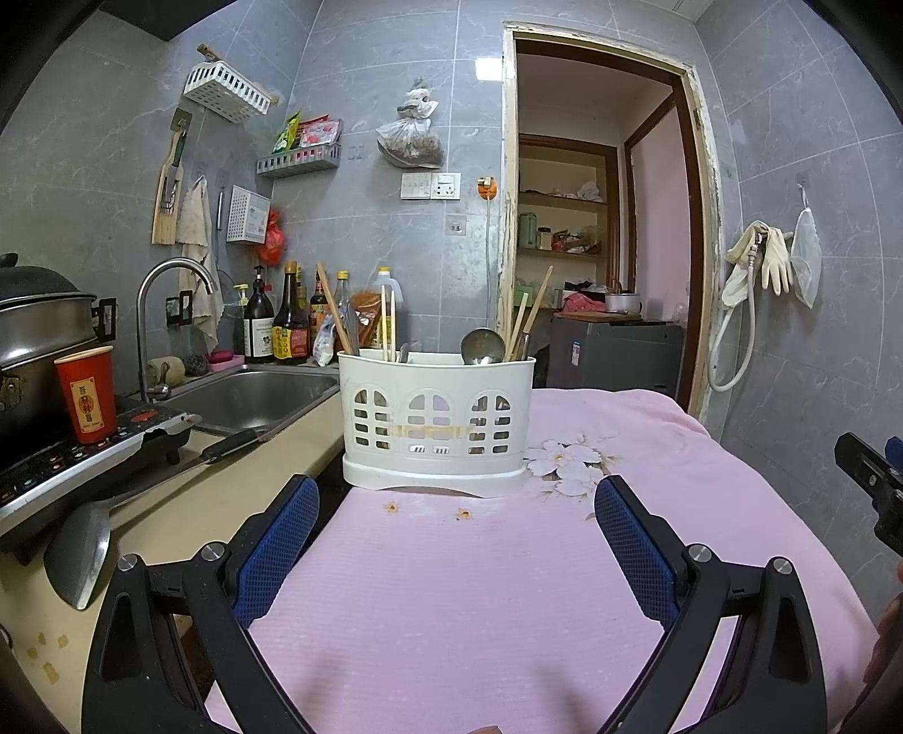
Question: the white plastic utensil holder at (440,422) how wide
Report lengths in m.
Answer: That'd be about 0.175 meters.

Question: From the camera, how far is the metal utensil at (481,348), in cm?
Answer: That's 33.6 centimeters.

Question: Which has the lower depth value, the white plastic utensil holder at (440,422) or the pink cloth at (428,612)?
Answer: The pink cloth is closer to the camera.

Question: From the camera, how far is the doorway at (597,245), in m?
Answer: I'd say 2.079 meters.

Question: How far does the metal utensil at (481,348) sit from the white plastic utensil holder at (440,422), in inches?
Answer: I get 3.4 inches.

